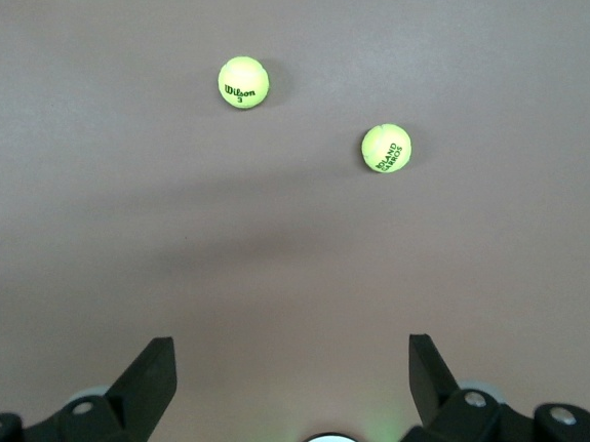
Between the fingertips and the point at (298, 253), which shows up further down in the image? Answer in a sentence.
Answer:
In the image, the fingertips appear further down.
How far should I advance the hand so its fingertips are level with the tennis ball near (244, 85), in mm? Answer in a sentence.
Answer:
The along-axis distance from the fingertips to the tennis ball near (244, 85) works out to 378 mm.
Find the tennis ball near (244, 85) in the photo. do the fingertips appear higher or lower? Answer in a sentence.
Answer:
In the photo, the fingertips appear lower than the tennis ball near (244, 85).
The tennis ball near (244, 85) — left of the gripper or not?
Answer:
yep
